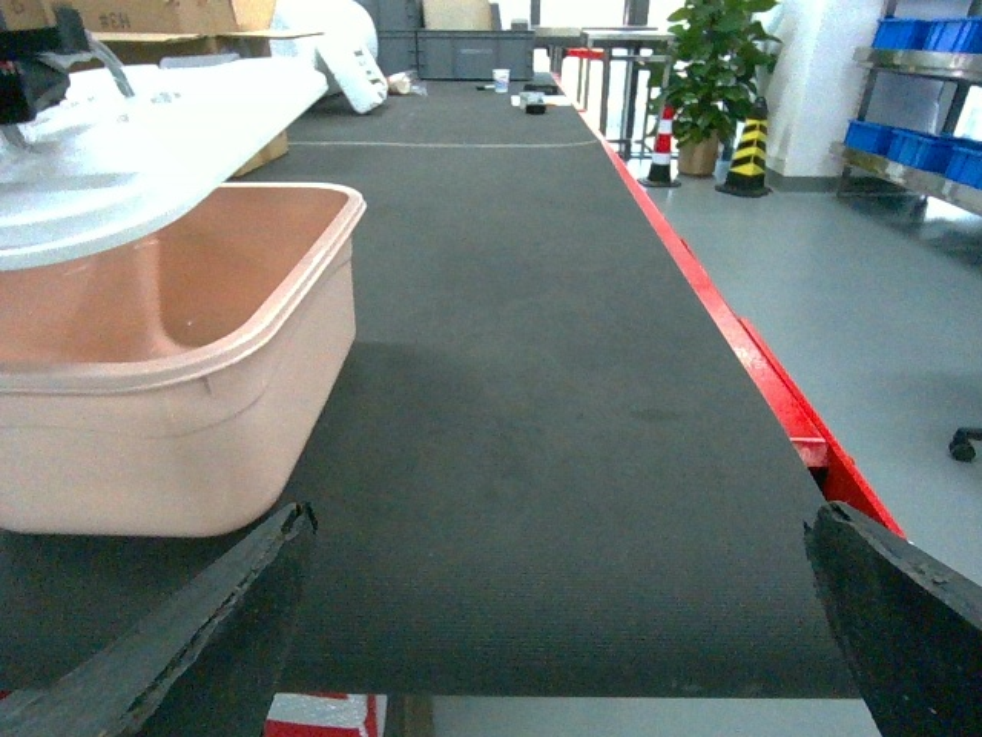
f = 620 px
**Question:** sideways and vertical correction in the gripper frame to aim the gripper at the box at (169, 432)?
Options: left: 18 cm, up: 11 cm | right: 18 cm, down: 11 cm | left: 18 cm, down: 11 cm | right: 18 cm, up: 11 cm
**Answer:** left: 18 cm, down: 11 cm

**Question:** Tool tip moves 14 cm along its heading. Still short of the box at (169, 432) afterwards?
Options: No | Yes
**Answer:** Yes

